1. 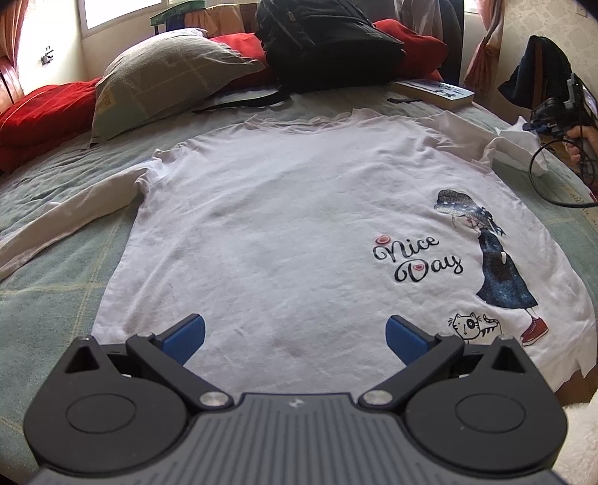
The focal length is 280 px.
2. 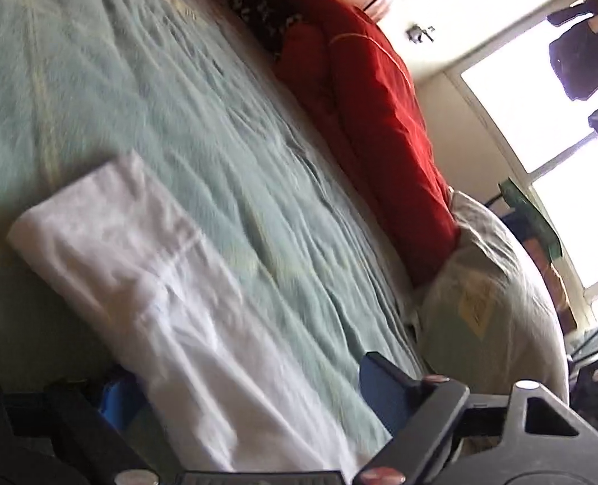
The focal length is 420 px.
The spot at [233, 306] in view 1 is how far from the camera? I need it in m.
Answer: around 0.187 m
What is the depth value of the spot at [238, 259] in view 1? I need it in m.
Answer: around 0.217 m
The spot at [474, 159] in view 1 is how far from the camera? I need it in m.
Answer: around 0.334 m
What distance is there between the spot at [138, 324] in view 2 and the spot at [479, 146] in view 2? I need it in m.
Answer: around 2.479 m
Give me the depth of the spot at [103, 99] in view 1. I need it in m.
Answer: around 0.495 m
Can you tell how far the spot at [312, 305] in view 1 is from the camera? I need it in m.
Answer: around 0.187 m
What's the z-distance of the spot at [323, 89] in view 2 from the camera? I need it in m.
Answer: around 0.705 m
